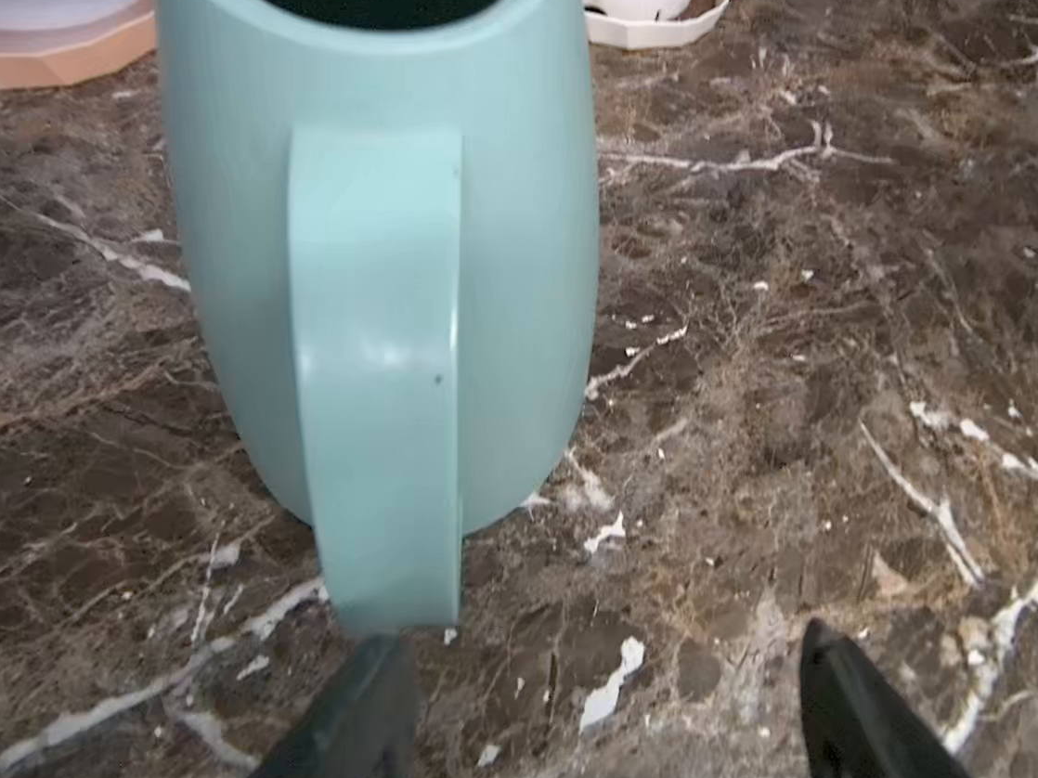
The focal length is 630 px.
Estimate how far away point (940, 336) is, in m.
0.315
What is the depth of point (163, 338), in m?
0.242
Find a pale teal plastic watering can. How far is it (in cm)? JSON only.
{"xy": [383, 164], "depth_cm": 10.9}
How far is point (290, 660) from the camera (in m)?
0.191
